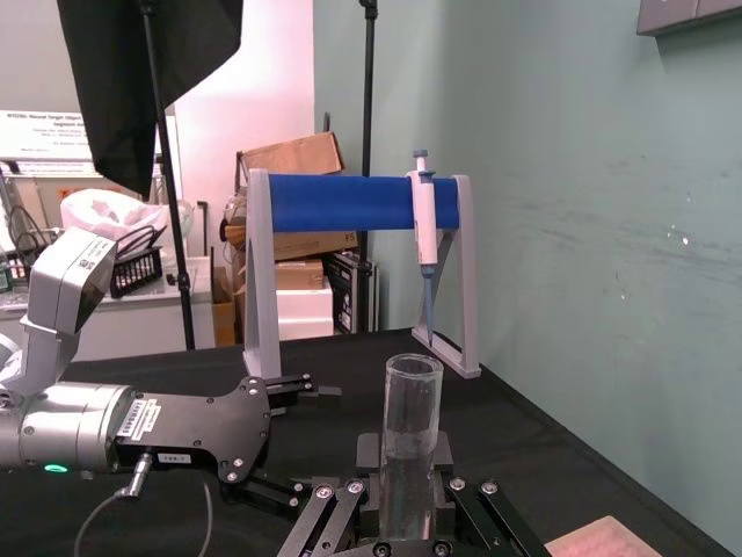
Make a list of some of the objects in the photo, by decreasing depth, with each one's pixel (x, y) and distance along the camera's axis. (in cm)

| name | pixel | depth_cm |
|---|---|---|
| cardboard box | [223, 303] | 207.8 |
| cardboard box | [304, 274] | 176.7 |
| white box | [288, 328] | 171.9 |
| cardboard box | [318, 153] | 171.0 |
| white box | [291, 304] | 170.9 |
| white plastic bag | [110, 215] | 128.7 |
| black basket | [132, 272] | 116.5 |
| black basket | [20, 267] | 116.3 |
| black light stand | [371, 20] | 97.2 |
| black softbox | [130, 59] | 96.1 |
| blue and gray rack | [276, 202] | 52.9 |

